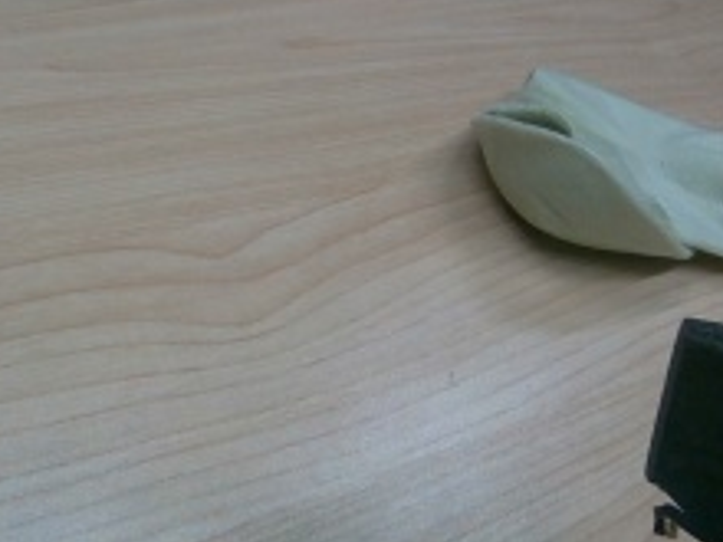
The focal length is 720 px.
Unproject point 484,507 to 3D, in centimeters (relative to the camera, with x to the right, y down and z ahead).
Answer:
(2.5, 4.8, 14.8)

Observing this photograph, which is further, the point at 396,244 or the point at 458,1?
the point at 458,1

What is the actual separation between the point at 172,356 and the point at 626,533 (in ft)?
0.337

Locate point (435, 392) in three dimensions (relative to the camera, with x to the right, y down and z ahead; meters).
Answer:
(0.017, 0.028, 0.168)

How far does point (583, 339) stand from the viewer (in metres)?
0.192

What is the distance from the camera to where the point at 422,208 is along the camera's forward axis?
222mm

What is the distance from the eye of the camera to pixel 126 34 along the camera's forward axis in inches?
10.72

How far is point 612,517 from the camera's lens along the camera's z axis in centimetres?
15.4

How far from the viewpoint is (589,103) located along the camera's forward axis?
26.3 cm

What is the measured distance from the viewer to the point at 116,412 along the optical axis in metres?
0.145

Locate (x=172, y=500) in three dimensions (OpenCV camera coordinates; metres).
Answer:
(-0.037, 0.045, 0.133)

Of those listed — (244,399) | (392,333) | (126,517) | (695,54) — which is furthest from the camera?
(695,54)

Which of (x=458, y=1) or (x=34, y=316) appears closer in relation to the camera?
(x=34, y=316)

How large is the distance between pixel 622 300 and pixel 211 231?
0.373 feet

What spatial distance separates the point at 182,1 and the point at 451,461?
23.4 cm

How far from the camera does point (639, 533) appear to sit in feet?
0.498

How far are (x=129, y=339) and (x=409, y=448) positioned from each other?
0.223 ft

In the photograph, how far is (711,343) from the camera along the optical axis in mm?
88

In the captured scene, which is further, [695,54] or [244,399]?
[695,54]

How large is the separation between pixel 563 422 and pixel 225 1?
23.0 cm

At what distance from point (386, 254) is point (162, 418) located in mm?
82

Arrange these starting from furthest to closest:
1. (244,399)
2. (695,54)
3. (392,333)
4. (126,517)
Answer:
1. (695,54)
2. (392,333)
3. (244,399)
4. (126,517)

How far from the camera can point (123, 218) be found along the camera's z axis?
7.55 inches
